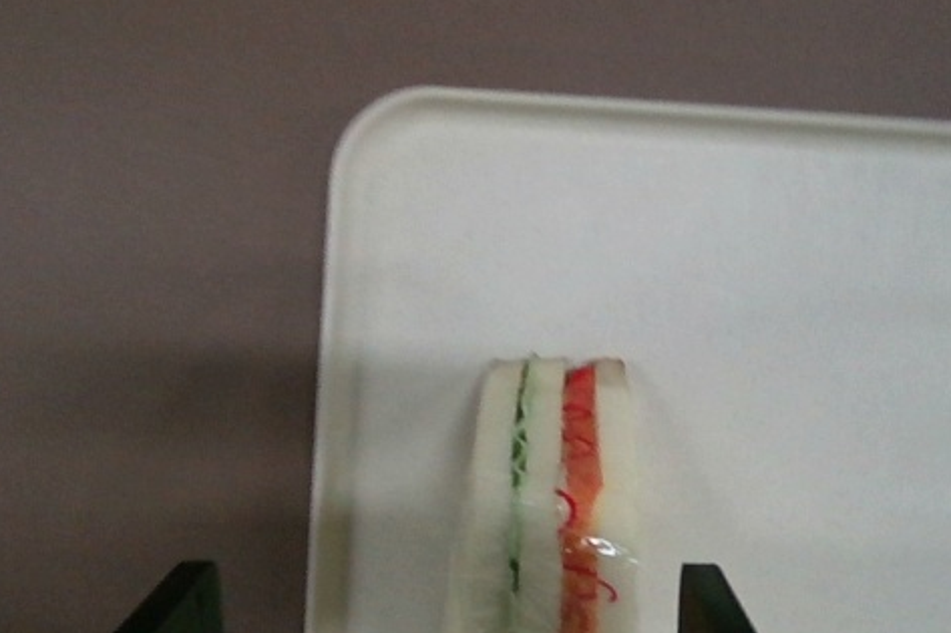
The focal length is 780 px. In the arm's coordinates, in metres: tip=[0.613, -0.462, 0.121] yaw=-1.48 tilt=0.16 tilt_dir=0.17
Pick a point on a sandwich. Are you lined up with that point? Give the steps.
Sandwich: at (549, 595)
Where the gripper would land: (472, 507)
Gap right in the image ≈ 0.020 m
Gap up in the image ≈ -0.020 m
Image right, in the arm's axes = (cos(yaw), sin(yaw)) = (cos(-1.48), sin(-1.48)) = (0.091, -0.996)
Image up, in the arm's axes = (-sin(yaw), cos(yaw)) = (0.996, 0.091)
Move = gap right * image right + gap up * image up = 0.020 * (0.091, -0.996) + (-0.020) * (0.996, 0.091) = (-0.018, -0.022) m
Goal = tip + move = (0.613, -0.462) + (-0.018, -0.022) = (0.595, -0.484) m
Distance to move = sqrt((-0.018)^2 + (-0.022)^2) = 0.028 m
Lined up (within 0.02 m)? 0.028 >= 0.02, so no
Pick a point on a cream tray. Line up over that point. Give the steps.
Cream tray: at (871, 336)
Where the gripper would land: (472, 507)
Gap right in the image ≈ 0.139 m
Gap up in the image ≈ 0.046 m
Image right, in the arm's axes = (cos(yaw), sin(yaw)) = (cos(-1.48), sin(-1.48)) = (0.091, -0.996)
Image up, in the arm's axes = (-sin(yaw), cos(yaw)) = (0.996, 0.091)
Move = gap right * image right + gap up * image up = 0.139 * (0.091, -0.996) + 0.046 * (0.996, 0.091) = (0.058, -0.134) m
Goal = tip + move = (0.613, -0.462) + (0.058, -0.134) = (0.671, -0.596) m
Distance to move = sqrt(0.058^2 + (-0.134)^2) = 0.146 m
Already lined up (within 0.02 m)? 0.146 >= 0.02, so no
